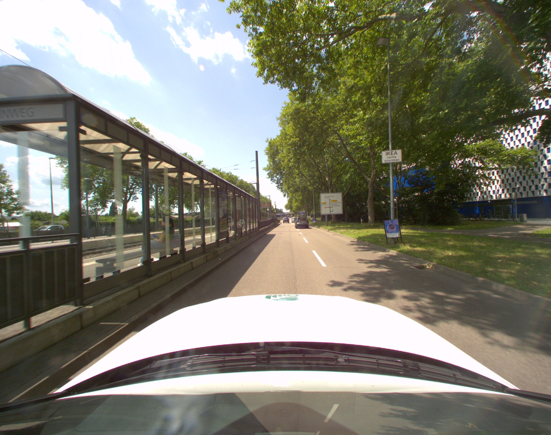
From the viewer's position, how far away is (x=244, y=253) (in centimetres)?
862

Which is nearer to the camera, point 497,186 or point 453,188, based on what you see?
point 453,188

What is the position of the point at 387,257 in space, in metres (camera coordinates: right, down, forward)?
(4.03, 1.51, 7.71)

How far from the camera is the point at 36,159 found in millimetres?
3009

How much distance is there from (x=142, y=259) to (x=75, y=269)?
2.30 m

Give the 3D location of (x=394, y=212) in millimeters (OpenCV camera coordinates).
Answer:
(19742, -646, 35478)

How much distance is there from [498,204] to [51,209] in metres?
58.1

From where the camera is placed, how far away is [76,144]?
111 inches

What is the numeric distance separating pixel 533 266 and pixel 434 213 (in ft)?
87.5

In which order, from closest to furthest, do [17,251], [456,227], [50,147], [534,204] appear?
[17,251] → [50,147] → [456,227] → [534,204]

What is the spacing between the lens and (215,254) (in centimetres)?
734

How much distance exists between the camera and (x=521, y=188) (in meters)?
29.8

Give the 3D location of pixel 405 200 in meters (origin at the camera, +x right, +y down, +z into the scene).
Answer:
(18.34, -2.28, 30.01)

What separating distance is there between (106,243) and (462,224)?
36.8m

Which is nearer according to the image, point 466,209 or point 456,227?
point 456,227

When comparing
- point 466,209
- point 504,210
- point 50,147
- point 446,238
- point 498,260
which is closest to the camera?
point 50,147

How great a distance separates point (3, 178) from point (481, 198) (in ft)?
220

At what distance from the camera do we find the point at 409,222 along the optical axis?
31108mm

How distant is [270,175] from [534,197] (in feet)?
128

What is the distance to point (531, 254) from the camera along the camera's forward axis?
6511 millimetres

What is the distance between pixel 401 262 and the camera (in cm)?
684

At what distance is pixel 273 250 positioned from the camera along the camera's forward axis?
30.8 feet

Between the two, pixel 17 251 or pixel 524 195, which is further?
pixel 524 195
